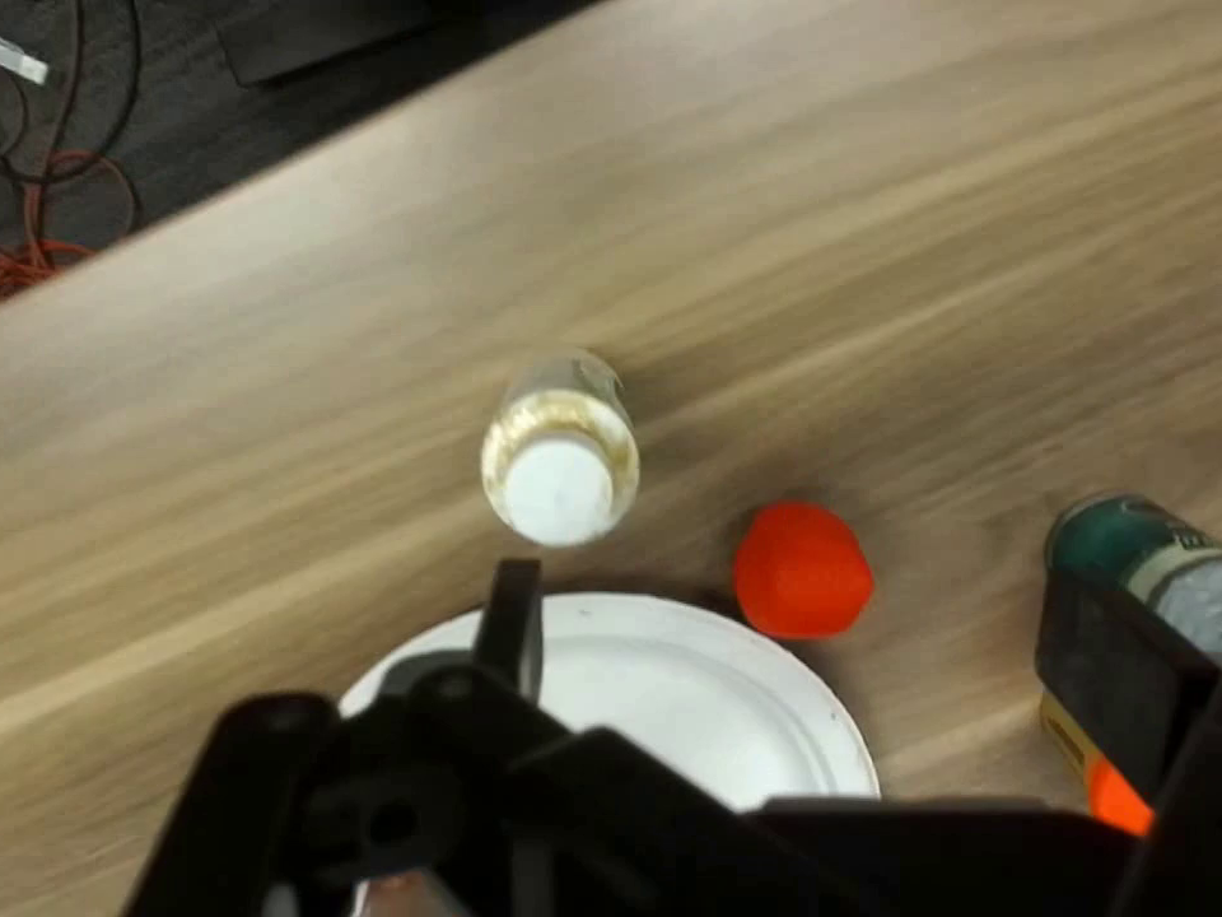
the orange plushie at <803, 583> span across - 42 mm
distant one of the orange plushie at <803, 583>, the white plate at <662, 673> - The white plate
direct distance the white plate at <662, 673>–the orange plushie at <803, 583> - 77 mm
